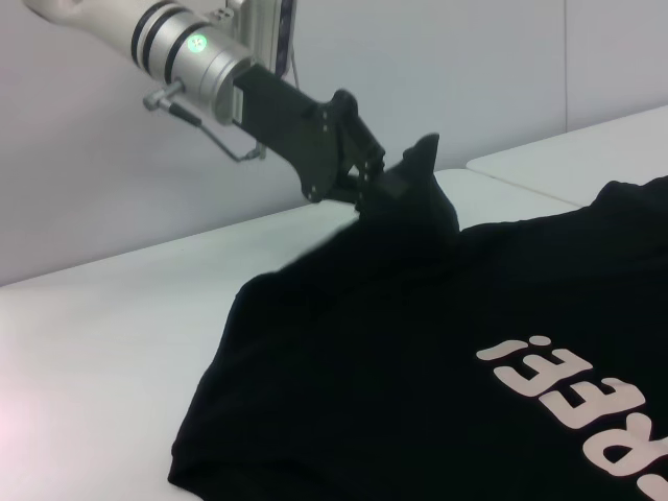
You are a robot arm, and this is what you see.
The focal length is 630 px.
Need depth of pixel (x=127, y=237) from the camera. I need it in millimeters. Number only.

757

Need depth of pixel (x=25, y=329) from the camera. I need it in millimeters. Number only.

588

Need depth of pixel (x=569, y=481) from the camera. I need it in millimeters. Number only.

310

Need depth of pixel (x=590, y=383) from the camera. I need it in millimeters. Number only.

379

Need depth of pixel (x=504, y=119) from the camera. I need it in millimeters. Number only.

898

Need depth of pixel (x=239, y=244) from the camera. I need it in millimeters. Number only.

709

